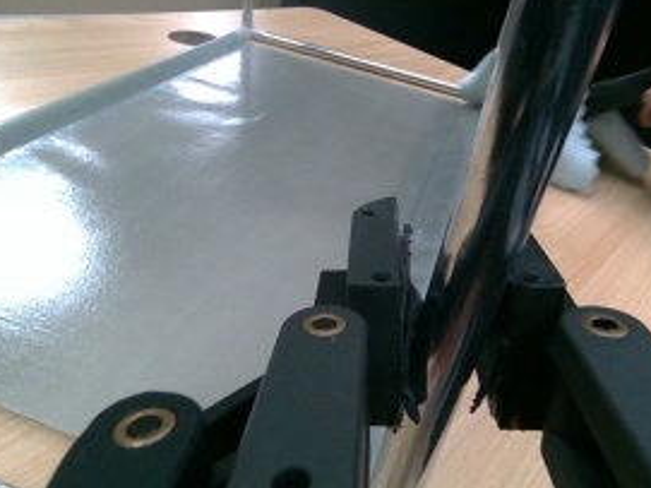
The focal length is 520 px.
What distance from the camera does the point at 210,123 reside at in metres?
0.378

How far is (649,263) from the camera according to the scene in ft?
1.025

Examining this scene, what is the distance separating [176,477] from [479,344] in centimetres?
4.8

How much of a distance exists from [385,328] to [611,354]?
0.104 feet

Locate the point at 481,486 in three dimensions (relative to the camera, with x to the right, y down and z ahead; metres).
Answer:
(0.055, 0.085, 0.179)

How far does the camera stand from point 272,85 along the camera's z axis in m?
0.457

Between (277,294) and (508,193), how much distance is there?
18.6cm

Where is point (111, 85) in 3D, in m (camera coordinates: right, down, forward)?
(-0.152, -0.114, 0.391)

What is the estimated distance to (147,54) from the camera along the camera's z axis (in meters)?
0.473

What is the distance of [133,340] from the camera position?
21.4 centimetres

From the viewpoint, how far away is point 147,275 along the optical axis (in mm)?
244

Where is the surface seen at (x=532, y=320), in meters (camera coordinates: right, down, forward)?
(0.031, 0.012, 0.076)

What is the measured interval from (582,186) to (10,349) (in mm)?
363

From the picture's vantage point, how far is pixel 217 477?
63 millimetres

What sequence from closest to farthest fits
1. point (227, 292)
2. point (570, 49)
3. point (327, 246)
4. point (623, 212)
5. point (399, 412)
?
point (570, 49) < point (399, 412) < point (227, 292) < point (327, 246) < point (623, 212)

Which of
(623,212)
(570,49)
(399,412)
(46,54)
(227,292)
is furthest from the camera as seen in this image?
(46,54)

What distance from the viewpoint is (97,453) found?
2.24 inches

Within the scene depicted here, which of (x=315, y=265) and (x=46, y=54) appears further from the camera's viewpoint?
(x=46, y=54)

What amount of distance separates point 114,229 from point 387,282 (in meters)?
0.219

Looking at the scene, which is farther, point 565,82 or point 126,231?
point 126,231

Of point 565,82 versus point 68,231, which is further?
point 68,231

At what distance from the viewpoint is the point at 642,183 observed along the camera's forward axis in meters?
0.411
